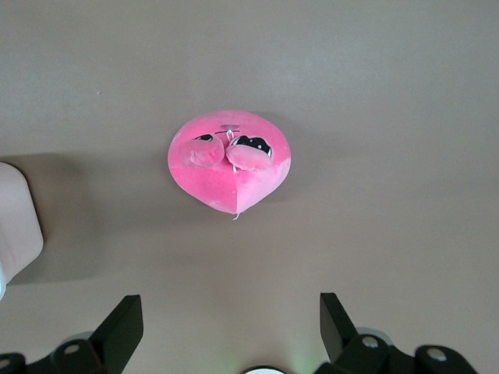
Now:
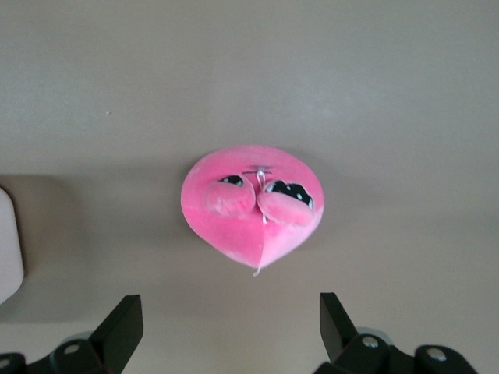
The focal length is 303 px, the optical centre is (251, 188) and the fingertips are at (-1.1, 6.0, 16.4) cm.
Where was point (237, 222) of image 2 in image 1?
[213, 174]
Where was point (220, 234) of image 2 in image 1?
[201, 186]
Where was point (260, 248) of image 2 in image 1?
[234, 194]
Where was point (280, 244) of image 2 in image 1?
[251, 189]
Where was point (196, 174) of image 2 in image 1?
[178, 138]
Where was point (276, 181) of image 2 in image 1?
[240, 136]
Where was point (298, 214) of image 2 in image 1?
[257, 160]
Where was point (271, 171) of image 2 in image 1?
[239, 129]
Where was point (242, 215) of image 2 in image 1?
[215, 166]
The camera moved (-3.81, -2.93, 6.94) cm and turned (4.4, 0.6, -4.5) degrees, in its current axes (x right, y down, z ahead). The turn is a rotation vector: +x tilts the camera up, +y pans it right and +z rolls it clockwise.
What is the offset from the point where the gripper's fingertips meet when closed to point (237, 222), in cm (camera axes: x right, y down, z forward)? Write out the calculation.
Same point in image 1: (213, 174)
Lens distortion: small
With the camera's turn undone = (213, 174) rotated by (-4.4, -0.6, 4.5) degrees = (210, 194)
Parallax in y = 194 − 222 = -28 px
Pixels from centre = 194 − 188 = 6 px
Depth = (focal length × move down − pixels from centre × move ahead) ÷ parallax = (303 × (-2.93) − 6 × 6.94) ÷ (-28) = (-887.79 − 41.64) ÷ (-28) = -929.43 ÷ (-28) = 33.2 cm
Right of the camera = (x − centre x) × depth ÷ focal length = (237 − 251) × 33.2 ÷ 303 = -1.5 cm
Down from the camera = (y − centre y) × depth ÷ focal length = (222 − 188) × 33.2 ÷ 303 = 3.7 cm
Offset = (right, down, depth) − fingertips = (-1.5, 3.7, 33.2) − (-1.1, 6.0, 16.4) = (-0.4, -2.3, 16.8) cm
Is that point where the fingertips would close? no
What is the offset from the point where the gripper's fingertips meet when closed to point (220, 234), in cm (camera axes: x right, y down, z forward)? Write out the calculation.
Same point in image 1: (201, 186)
Lens distortion: small
With the camera's turn undone = (201, 186) rotated by (-4.4, -0.6, 4.5) degrees = (197, 205)
Parallax in y = 205 − 234 = -29 px
Pixels from centre = 205 − 188 = 17 px
Depth = (focal length × move down − pixels from centre × move ahead) ÷ parallax = (303 × (-2.93) − 17 × 6.94) ÷ (-29) = (-887.79 − 117.98) ÷ (-29) = -1005.77 ÷ (-29) = 34.7 cm
Right of the camera = (x − centre x) × depth ÷ focal length = (220 − 251) × 34.7 ÷ 303 = -3.6 cm
Down from the camera = (y − centre y) × depth ÷ focal length = (234 − 188) × 34.7 ÷ 303 = 5.3 cm
Offset = (right, down, depth) − fingertips = (-3.6, 5.3, 34.7) − (-1.1, 6.0, 16.4) = (-2.5, -0.7, 18.3) cm
Is that point where the fingertips would close? no
